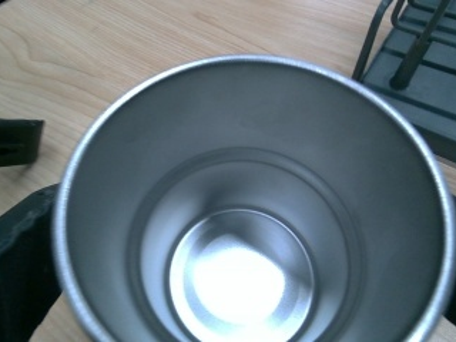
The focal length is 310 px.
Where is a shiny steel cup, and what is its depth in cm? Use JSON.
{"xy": [255, 227], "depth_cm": 11.7}
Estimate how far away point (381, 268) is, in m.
0.067
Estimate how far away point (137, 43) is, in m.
0.228
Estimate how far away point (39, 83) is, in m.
0.215
